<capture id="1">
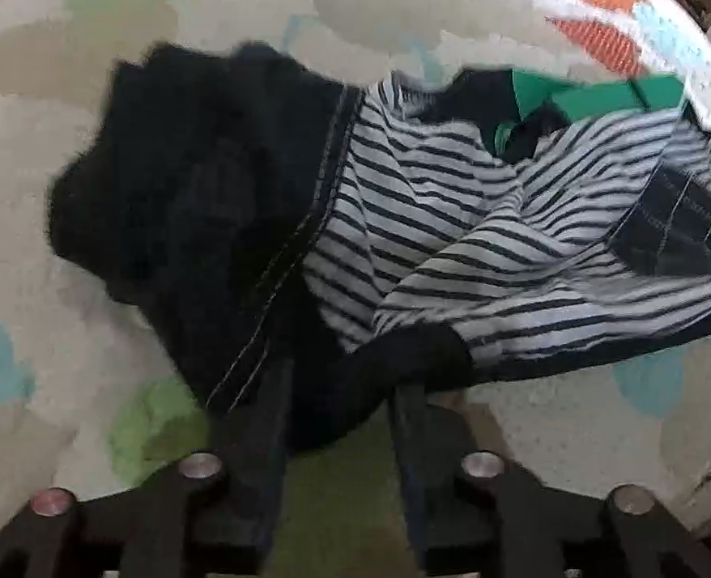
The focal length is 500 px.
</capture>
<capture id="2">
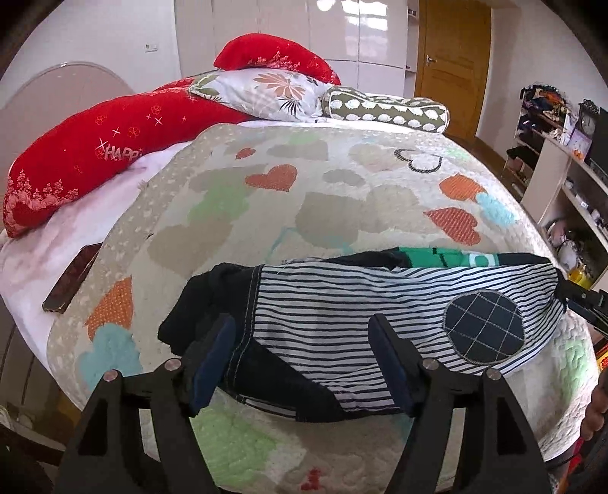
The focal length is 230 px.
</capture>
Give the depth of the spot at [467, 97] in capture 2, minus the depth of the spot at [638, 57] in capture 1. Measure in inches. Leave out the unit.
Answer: 57.4
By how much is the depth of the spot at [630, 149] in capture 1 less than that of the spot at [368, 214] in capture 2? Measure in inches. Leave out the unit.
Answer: 4.5
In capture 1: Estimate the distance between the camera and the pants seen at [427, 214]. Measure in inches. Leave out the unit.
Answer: 6.4
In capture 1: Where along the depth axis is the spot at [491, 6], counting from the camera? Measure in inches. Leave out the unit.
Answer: 12.4
